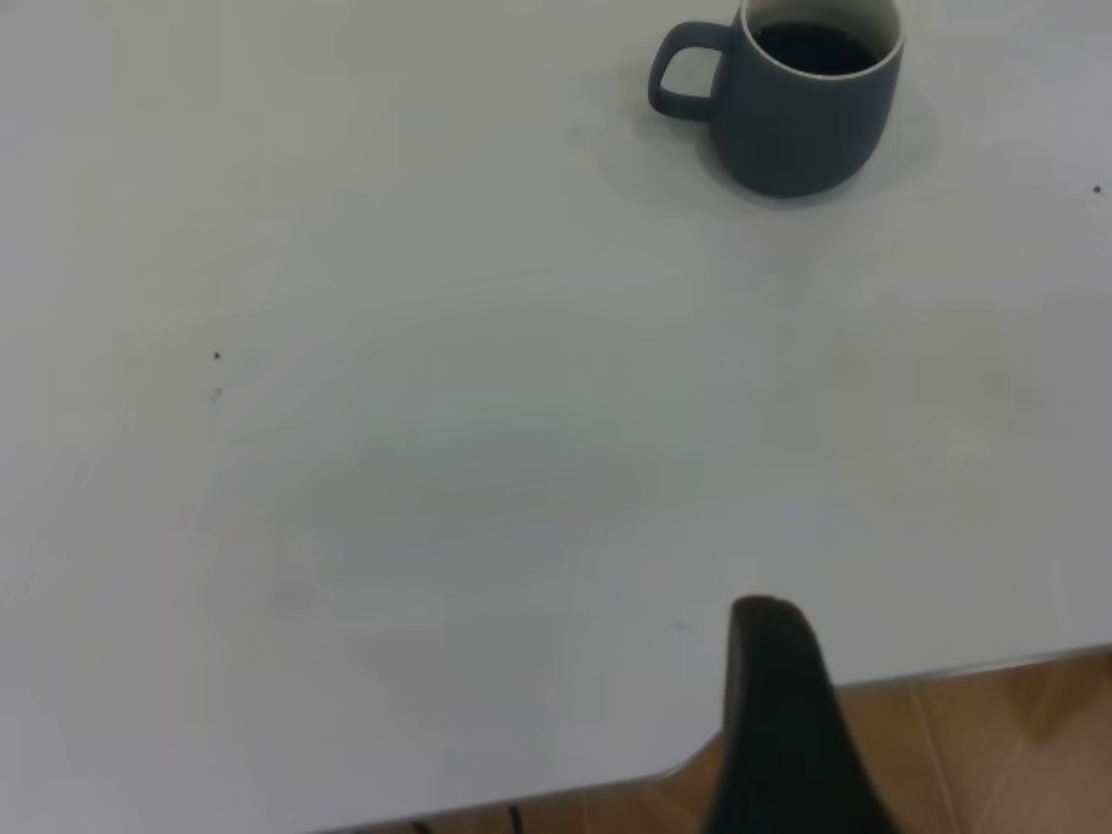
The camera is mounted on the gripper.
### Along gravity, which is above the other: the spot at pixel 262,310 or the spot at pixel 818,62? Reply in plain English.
Of the spot at pixel 262,310 and the spot at pixel 818,62, the spot at pixel 818,62 is higher.

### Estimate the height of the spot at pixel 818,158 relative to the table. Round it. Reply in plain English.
Relative to the table, the height of the spot at pixel 818,158 is 3 centimeters.

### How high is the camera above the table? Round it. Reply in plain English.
The camera is 47 centimeters above the table.

